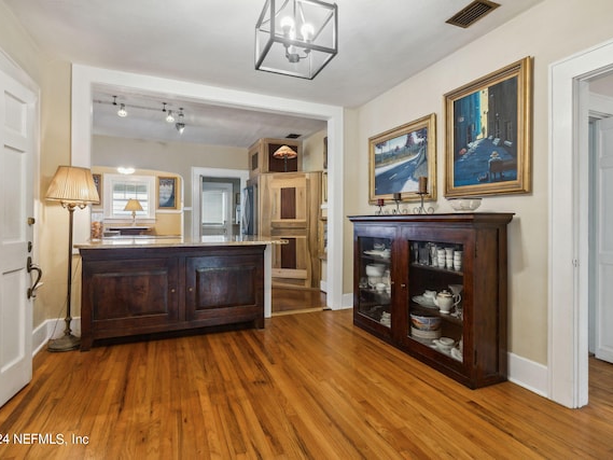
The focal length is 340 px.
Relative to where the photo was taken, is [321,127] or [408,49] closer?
[408,49]

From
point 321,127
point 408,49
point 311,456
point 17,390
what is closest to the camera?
point 311,456

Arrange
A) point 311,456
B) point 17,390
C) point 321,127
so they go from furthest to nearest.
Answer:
point 321,127 → point 17,390 → point 311,456

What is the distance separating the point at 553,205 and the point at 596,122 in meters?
1.22

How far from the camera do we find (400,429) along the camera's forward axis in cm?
180

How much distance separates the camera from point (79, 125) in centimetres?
321

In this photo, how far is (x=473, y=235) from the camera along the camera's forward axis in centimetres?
223

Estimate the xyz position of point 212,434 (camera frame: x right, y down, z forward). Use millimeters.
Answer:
(-485, 1062, 1766)

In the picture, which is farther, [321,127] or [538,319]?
[321,127]

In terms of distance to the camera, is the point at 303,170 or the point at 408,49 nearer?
the point at 408,49

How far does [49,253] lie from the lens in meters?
3.19

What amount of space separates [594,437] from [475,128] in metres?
2.10

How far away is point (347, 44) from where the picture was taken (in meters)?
2.79

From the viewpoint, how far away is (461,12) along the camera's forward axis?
2.32 metres

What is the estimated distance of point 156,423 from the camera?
73.4 inches

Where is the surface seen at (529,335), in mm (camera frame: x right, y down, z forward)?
(1525, 721, 2272)

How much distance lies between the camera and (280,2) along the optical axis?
85.8 inches

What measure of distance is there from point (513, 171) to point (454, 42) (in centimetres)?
121

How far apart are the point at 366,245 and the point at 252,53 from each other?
212 centimetres

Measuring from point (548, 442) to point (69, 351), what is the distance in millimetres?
3471

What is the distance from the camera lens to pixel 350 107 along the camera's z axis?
432 centimetres

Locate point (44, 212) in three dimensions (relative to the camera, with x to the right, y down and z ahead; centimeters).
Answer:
(-238, -16, 313)

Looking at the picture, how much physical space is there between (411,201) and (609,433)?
225cm
